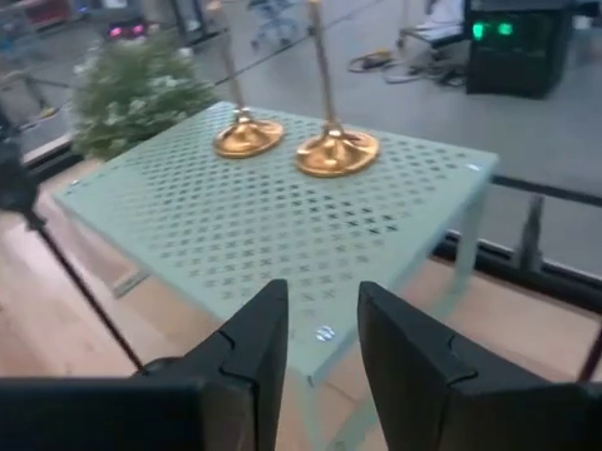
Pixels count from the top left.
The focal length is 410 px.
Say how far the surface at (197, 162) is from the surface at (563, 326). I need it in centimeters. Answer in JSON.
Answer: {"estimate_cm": 33.6}
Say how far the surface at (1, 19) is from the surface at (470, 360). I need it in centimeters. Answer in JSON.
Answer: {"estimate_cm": 450.7}
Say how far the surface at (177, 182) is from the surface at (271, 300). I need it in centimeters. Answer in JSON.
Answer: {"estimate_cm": 27.4}
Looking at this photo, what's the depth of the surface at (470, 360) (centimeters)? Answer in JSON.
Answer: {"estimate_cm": 6.5}
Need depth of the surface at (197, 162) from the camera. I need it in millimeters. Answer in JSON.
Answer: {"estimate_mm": 364}
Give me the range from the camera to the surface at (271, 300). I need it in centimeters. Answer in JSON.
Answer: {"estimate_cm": 9.0}
